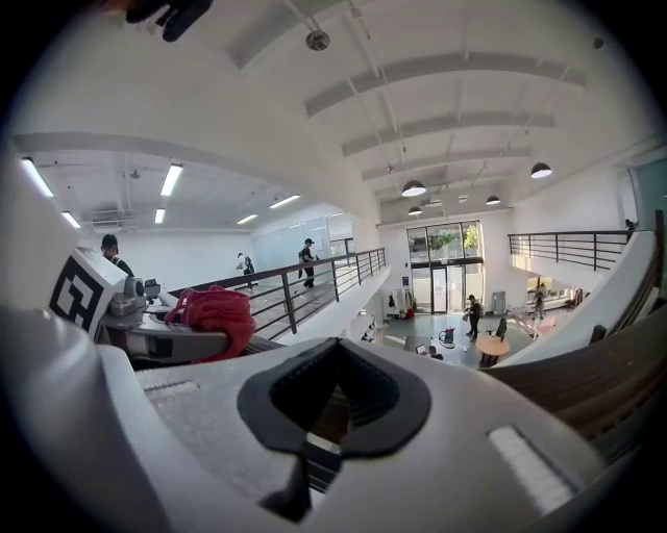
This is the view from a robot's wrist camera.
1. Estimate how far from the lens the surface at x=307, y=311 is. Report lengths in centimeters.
About 227.1 cm.
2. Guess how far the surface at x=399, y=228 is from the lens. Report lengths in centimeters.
About 694.9 cm.
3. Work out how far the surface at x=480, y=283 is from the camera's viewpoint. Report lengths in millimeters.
About 5817 mm.
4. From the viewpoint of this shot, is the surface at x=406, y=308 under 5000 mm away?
No.
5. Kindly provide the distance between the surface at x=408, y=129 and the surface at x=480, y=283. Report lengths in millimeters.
About 7152 mm.
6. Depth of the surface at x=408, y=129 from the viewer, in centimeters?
About 268.2 cm.
